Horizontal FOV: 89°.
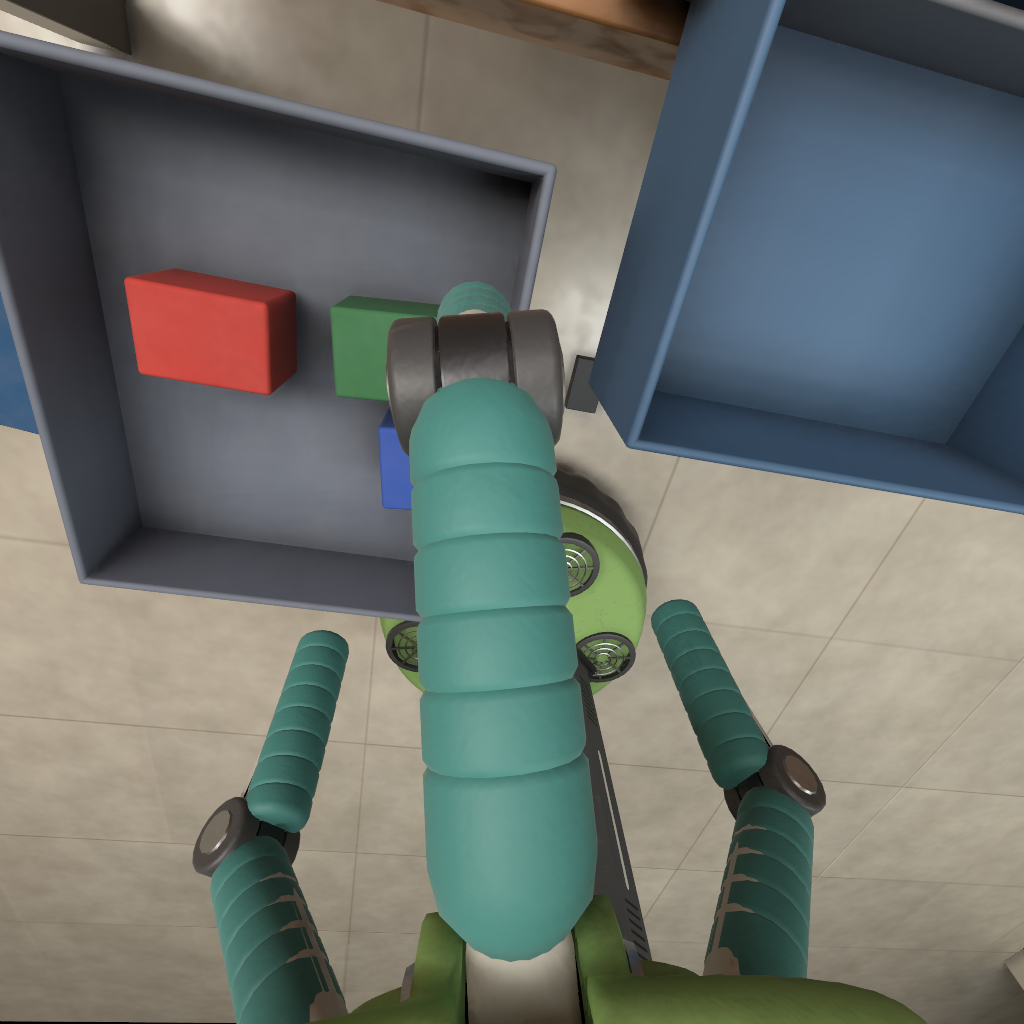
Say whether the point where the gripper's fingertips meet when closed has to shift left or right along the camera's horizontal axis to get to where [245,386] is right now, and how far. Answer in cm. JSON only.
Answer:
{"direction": "left", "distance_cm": 10.2}

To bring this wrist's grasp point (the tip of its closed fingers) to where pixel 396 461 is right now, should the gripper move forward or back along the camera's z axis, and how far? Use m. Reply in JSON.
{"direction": "forward", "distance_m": 0.094}

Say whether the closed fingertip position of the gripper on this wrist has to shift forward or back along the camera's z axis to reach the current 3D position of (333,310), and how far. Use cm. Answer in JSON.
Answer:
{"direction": "forward", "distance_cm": 6.6}

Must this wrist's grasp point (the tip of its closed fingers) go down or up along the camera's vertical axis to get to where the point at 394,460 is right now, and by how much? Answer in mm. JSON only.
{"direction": "up", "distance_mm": 32}

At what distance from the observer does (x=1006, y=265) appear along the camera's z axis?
0.231 metres

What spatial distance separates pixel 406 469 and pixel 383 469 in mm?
10

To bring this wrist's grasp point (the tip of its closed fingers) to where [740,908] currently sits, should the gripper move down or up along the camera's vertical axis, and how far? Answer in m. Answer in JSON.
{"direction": "down", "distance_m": 0.054}

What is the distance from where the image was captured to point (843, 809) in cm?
182.2

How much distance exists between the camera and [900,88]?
0.197m

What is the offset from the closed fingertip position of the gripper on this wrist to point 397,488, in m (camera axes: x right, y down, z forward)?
(-0.047, -0.020, 0.100)

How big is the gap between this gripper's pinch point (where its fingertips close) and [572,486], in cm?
87.3

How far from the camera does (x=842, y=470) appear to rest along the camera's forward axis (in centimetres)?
19.9

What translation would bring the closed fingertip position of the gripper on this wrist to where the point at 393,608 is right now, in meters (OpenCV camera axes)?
(-0.055, 0.039, 0.128)

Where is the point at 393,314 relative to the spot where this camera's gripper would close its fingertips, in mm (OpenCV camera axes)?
(-41, -86, 68)

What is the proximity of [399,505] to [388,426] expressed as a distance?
0.123 feet

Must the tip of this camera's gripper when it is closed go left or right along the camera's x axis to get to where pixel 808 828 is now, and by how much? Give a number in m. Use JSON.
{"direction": "right", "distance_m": 0.062}

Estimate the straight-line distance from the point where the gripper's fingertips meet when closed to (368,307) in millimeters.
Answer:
125

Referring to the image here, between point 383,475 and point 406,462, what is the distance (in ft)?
0.040

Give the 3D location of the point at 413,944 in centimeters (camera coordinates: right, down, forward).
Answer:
(-41.6, 182.7, 219.0)

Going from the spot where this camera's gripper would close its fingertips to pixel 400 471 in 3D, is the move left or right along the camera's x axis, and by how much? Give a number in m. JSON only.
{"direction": "left", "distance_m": 0.045}
